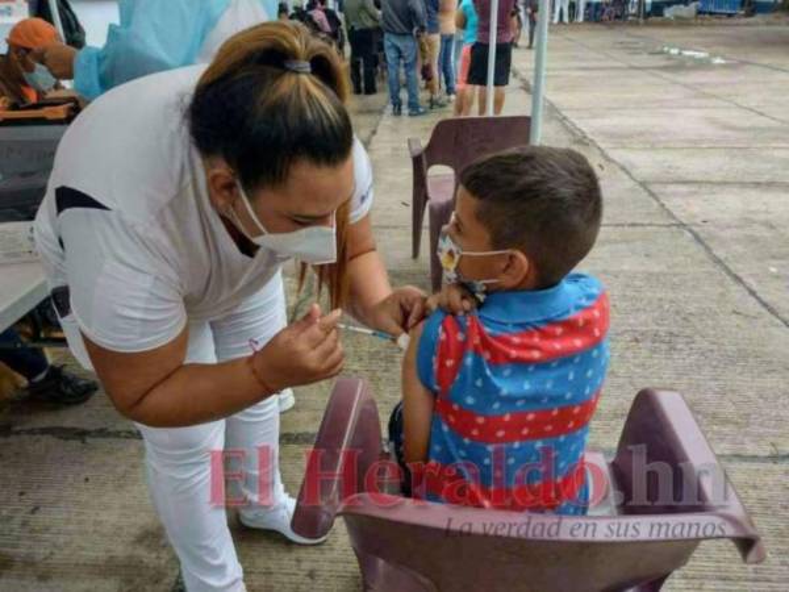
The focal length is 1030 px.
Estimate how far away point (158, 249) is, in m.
1.681
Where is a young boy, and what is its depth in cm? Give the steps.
Position in the image: (512, 342)
Edge pixels: (485, 505), (541, 148)
Size in the image = sqrt((541 - 485)^2 + (505 - 148)^2) = 361 px
Actual size: about 61.9 cm
Distance = focal length * actual size / size in the image = 1030 * 61.9 / 361 = 176.6 cm
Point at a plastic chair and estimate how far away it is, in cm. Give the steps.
Position in the image: (455, 157)
Edge pixels: (412, 255), (488, 117)
Size in the image = sqrt((488 - 412)^2 + (255 - 117)^2) = 158 px
Actual size: about 62.4 cm
Distance = focal length * actual size / size in the image = 1030 * 62.4 / 158 = 406.8 cm
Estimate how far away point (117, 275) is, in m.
1.633
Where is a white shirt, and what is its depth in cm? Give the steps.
Position in the image: (146, 221)
Edge pixels: (146, 347), (149, 76)
Size in the image = sqrt((149 - 146)^2 + (347 - 76)^2) = 271 px
Actual size: about 44.2 cm
Distance = focal length * actual size / size in the image = 1030 * 44.2 / 271 = 168.0 cm
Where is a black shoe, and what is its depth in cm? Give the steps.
Position in the image: (62, 387)
Edge pixels: (28, 386), (97, 388)
Size in the image = sqrt((97 - 28)^2 + (388 - 386)^2) = 69 px
Actual size: about 21.4 cm
Distance = focal length * actual size / size in the image = 1030 * 21.4 / 69 = 319.4 cm
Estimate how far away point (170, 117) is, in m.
1.703
